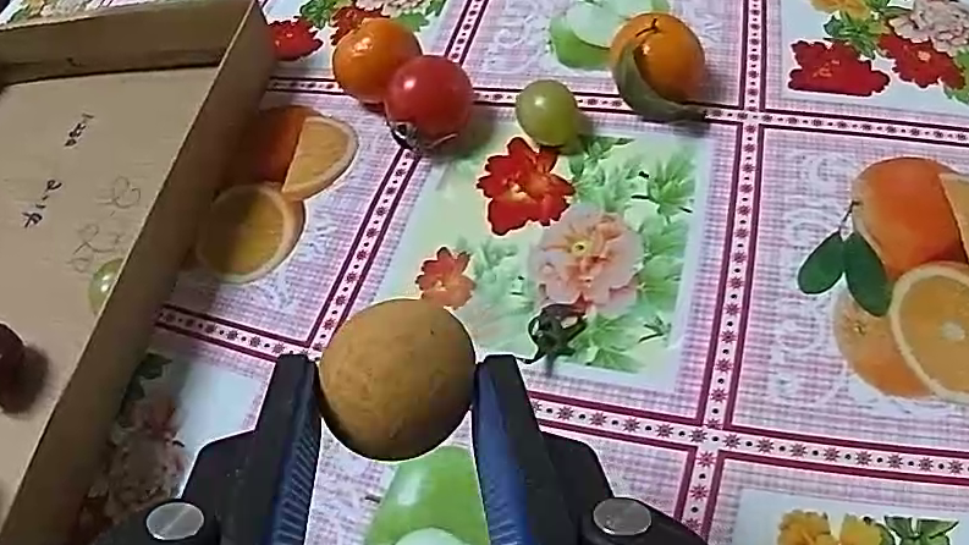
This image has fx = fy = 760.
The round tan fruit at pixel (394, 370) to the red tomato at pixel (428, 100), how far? It's about 164 mm.
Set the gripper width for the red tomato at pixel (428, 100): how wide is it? Close to 32 mm.
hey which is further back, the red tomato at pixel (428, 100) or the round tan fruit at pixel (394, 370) The more distant is the red tomato.
